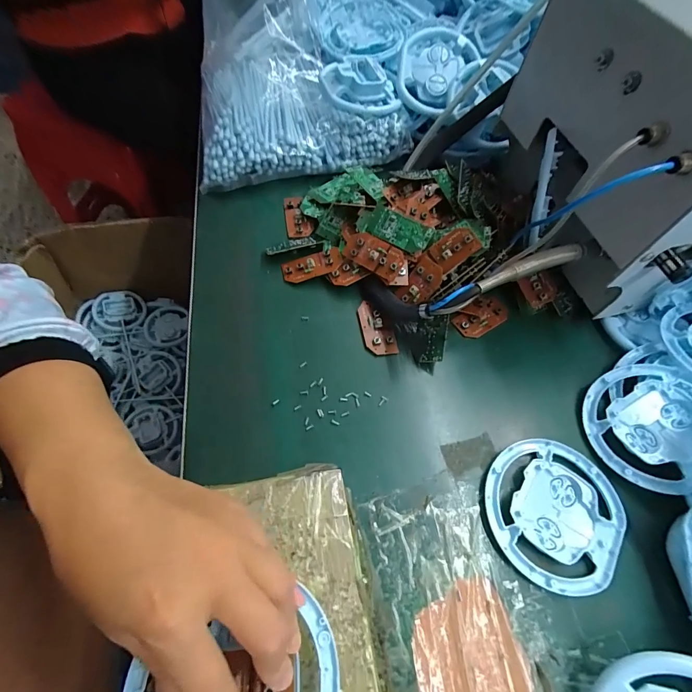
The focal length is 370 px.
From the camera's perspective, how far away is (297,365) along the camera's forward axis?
326 mm

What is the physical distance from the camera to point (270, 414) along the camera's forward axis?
30.3 cm

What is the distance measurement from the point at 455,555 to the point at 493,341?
19.2cm

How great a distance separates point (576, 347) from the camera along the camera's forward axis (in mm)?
362

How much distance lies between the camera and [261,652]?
0.160 meters

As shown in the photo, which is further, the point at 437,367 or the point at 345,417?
the point at 437,367

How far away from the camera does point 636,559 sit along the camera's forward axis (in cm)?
27.4

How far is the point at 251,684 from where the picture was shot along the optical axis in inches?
7.46

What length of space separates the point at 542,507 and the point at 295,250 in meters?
0.313

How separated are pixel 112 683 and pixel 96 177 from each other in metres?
1.041

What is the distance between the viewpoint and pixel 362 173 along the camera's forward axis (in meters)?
0.396

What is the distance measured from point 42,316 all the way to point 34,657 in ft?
0.731

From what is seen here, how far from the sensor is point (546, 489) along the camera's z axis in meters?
0.285

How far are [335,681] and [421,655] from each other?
2.80 inches

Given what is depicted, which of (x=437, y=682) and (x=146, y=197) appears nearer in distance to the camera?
(x=437, y=682)

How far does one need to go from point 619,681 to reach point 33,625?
1.233ft

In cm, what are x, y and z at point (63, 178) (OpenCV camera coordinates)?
(-71.6, -42.3, 93.0)

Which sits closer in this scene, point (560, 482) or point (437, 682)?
point (437, 682)

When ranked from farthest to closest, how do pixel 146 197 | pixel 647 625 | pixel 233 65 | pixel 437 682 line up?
pixel 146 197
pixel 233 65
pixel 647 625
pixel 437 682

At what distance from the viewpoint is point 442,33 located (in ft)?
1.436

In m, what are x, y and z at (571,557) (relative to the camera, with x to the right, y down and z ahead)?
(0.160, 0.150, 0.260)

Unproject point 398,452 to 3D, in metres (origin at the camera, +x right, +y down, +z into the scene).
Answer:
(0.042, 0.085, 0.293)

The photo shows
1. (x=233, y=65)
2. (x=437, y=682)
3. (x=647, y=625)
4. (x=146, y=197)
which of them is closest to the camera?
(x=437, y=682)
